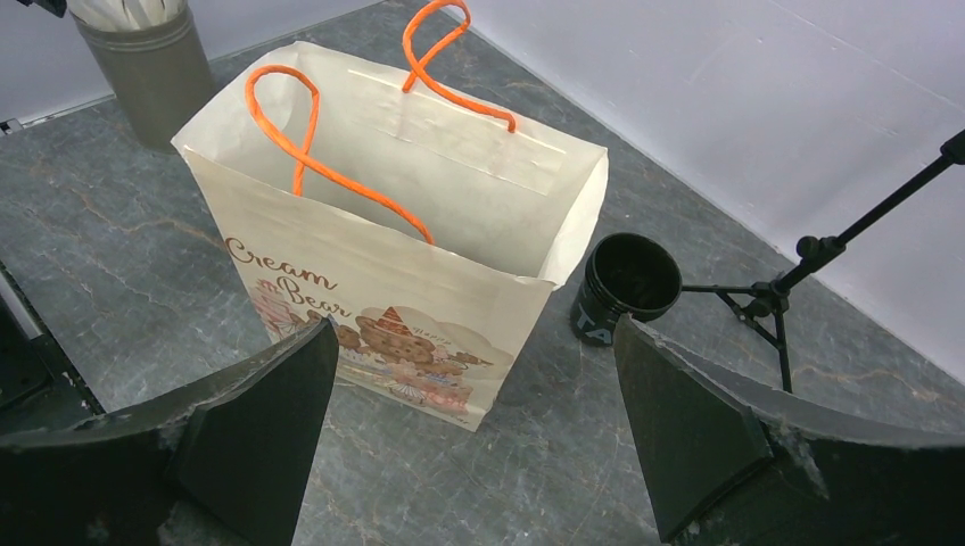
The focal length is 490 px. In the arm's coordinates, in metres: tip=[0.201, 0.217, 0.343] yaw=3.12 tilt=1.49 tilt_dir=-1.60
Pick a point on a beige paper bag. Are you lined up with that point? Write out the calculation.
Beige paper bag: pixel (434, 307)
Where the gripper would land if lowered vertically: (417, 511)
Error right in the image ≈ -0.007 m (measured in the arm's xy plane; from this camera angle, the point appears right of the landing spot)
Error up in the image ≈ 0.077 m
Image right, in the arm's axes = (cos(yaw), sin(yaw)) = (cos(3.12), sin(3.12)) = (-1.000, 0.022)
Image up, in the arm's axes = (-sin(yaw), cos(yaw)) = (-0.022, -1.000)
Move = error right × image right + error up × image up = -0.007 × (-1.000, 0.022) + 0.077 × (-0.022, -1.000) = (0.005, -0.077) m
New position = tip + move = (0.201, 0.217) + (0.005, -0.077) = (0.206, 0.140) m
Length of the move = √(0.005² + (-0.077)²) = 0.077 m
Lined up (within 0.02 m)? 0.077 ≥ 0.02, so no
